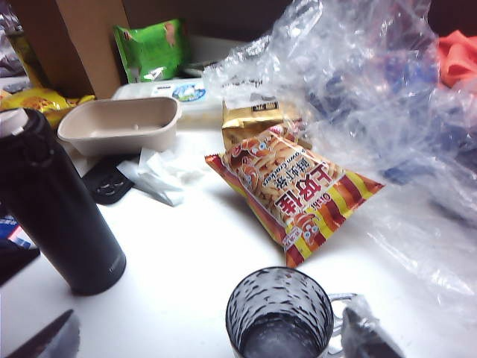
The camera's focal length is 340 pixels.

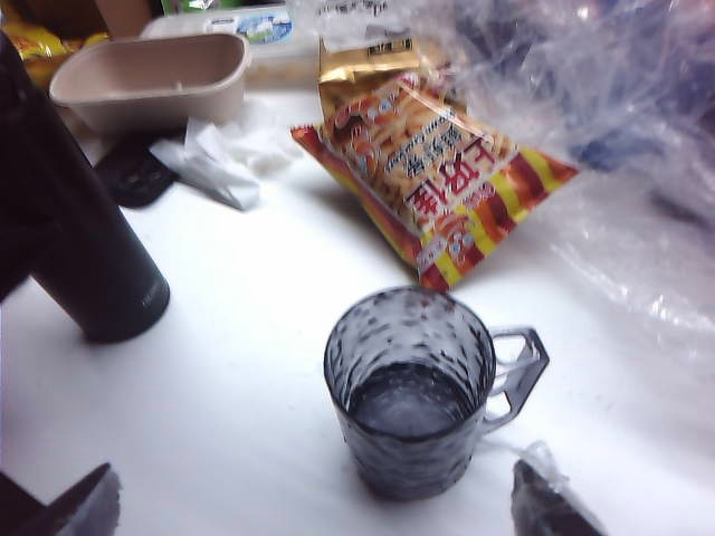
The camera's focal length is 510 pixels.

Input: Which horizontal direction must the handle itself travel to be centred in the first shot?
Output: left
